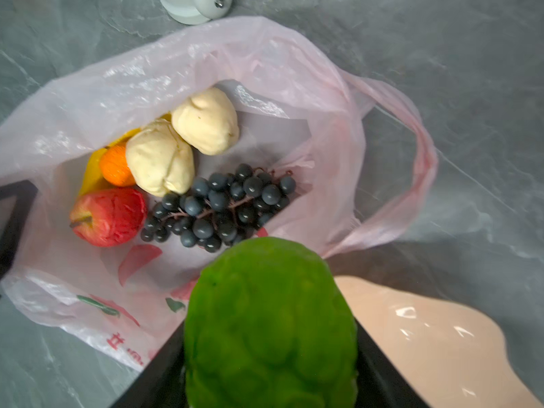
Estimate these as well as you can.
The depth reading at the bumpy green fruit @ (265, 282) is 0.070 m.
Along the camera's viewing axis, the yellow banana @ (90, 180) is 0.267 m out.
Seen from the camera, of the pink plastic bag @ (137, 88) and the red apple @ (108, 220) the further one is the red apple.
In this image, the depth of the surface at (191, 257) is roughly 0.278 m.
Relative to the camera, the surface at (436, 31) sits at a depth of 0.238 m.
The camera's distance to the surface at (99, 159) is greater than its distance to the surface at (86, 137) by 0.083 m.
